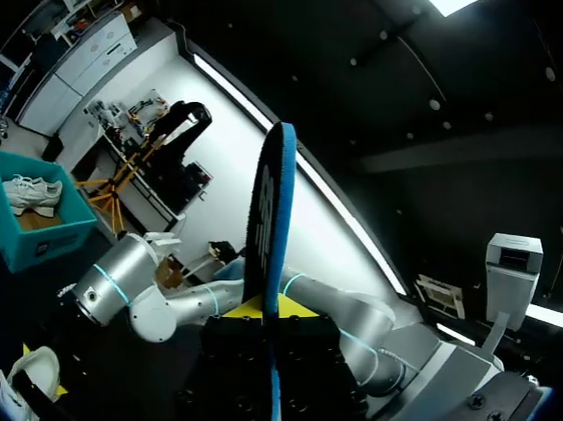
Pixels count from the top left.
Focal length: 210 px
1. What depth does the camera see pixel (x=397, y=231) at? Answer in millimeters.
3555 mm.
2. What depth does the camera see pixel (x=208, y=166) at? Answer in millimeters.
2897 mm.
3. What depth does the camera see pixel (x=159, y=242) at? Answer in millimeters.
2142 mm.
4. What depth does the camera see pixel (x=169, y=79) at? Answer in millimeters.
2644 mm.
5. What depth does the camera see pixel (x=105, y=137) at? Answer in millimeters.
1998 mm.
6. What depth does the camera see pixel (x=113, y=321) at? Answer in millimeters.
406 mm.
